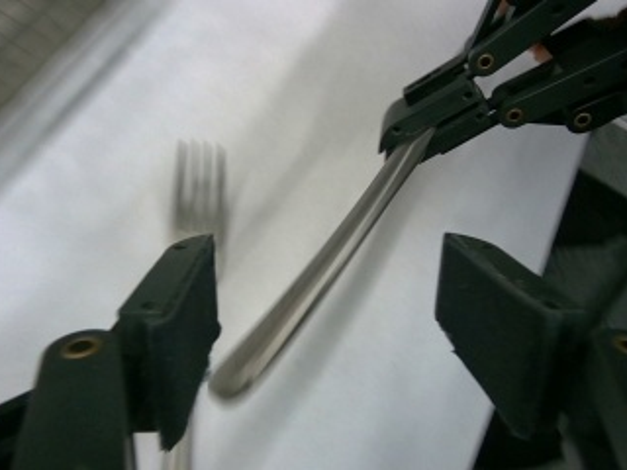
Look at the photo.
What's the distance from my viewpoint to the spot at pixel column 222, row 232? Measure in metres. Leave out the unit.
0.195

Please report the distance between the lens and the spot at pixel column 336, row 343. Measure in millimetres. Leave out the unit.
191

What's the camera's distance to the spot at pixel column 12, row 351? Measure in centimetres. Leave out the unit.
16.3

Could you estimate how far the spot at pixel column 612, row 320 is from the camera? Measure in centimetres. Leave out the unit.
28.6

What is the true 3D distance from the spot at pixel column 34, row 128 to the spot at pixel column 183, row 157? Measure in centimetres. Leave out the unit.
6.9

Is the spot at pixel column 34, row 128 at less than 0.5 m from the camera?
yep

